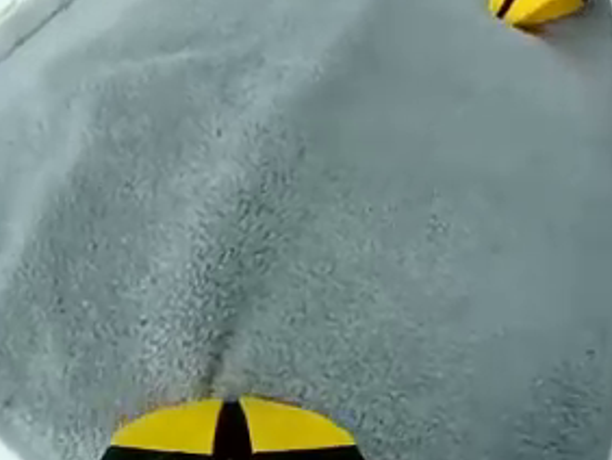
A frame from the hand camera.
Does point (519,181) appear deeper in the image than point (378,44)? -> no
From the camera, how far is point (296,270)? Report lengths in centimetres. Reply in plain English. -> Approximately 14.0 centimeters.
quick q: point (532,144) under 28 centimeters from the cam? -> yes
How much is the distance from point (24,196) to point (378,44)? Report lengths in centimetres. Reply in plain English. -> The distance is about 16.3 centimeters.
